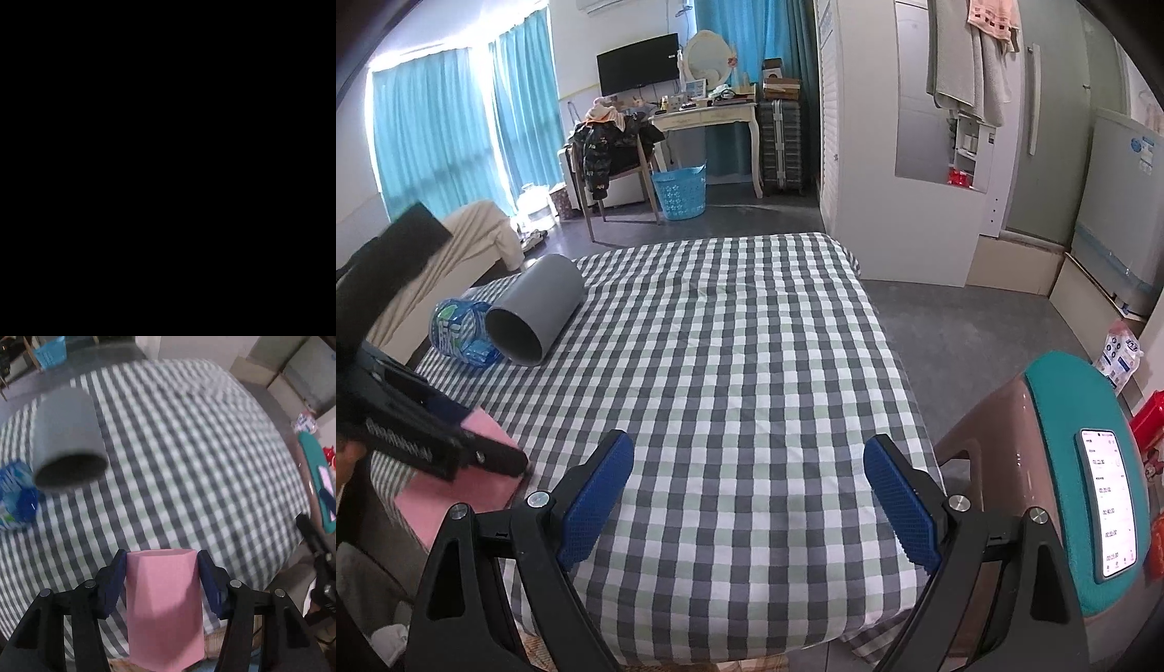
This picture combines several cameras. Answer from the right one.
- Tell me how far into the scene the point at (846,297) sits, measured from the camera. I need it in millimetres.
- Approximately 284 mm.
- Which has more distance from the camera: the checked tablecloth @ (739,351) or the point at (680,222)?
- The farther one is the point at (680,222).
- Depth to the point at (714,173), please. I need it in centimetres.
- Approximately 234.2 cm.
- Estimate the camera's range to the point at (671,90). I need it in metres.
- It's 1.881 m away.
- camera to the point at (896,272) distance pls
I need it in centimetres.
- The point at (896,272) sits about 117.1 cm away.
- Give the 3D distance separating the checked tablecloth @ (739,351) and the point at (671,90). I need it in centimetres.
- It comes to 270.5 cm.
